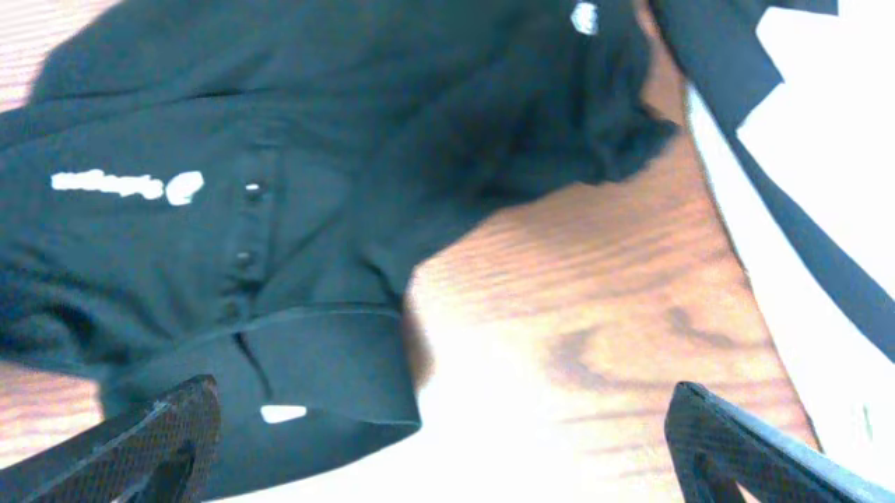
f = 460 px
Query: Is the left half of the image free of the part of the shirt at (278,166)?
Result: No
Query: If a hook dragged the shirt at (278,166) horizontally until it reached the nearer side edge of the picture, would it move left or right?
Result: Left
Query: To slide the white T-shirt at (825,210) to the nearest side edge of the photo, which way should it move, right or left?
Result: Right
